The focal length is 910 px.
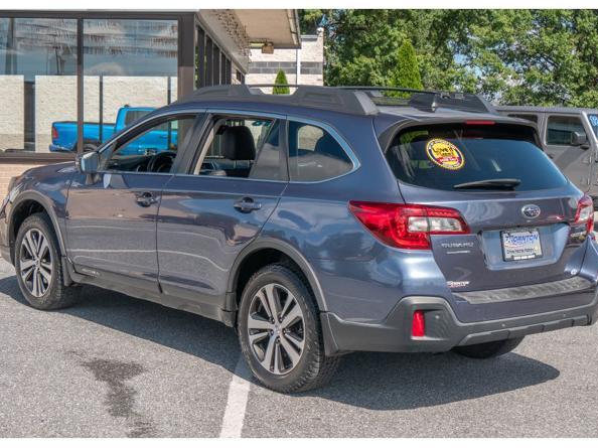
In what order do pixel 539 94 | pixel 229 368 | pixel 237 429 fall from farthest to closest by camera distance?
pixel 539 94, pixel 229 368, pixel 237 429

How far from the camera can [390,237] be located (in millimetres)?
4770

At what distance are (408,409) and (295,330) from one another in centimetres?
80

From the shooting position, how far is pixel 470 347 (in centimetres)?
635

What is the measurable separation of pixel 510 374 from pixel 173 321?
277cm

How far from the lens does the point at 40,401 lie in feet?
16.8

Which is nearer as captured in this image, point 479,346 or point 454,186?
point 454,186

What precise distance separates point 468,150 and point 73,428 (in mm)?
2630

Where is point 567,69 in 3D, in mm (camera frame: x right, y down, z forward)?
(13093, -7517, 44208)

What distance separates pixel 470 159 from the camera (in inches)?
202

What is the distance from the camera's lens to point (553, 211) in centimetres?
522

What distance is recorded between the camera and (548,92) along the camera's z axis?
1813 inches

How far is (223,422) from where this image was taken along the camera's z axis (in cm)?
486

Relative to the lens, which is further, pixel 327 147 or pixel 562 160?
pixel 562 160

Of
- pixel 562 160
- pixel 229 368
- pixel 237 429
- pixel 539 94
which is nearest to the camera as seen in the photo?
pixel 237 429

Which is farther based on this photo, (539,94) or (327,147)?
(539,94)

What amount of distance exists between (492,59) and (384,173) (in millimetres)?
42887

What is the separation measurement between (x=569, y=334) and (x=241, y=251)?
3.15 meters

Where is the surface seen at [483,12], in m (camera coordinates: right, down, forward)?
(10.05, -11.50, 49.29)

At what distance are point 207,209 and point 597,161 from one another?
10.7m

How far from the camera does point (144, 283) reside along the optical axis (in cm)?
642

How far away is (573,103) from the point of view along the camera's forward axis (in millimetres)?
44269

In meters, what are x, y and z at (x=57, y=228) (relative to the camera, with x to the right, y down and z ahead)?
(-1.92, 0.03, 7.24)
